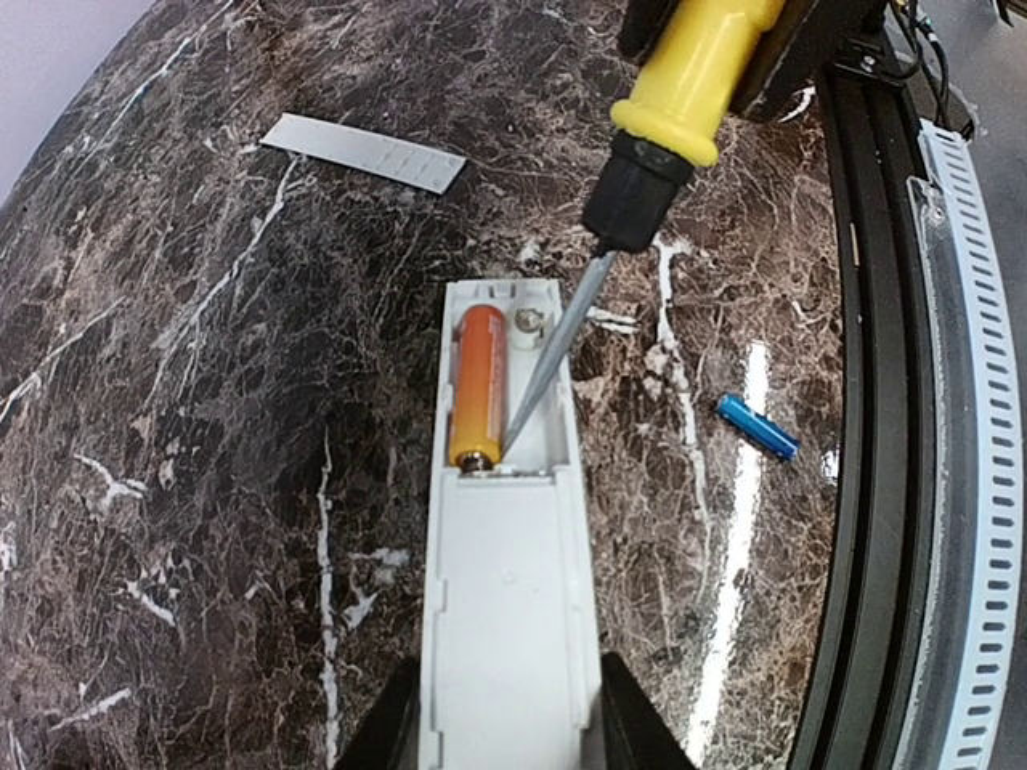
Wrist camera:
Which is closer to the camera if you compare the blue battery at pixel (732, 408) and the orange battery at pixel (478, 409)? orange battery
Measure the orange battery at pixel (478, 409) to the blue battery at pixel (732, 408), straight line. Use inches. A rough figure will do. 6
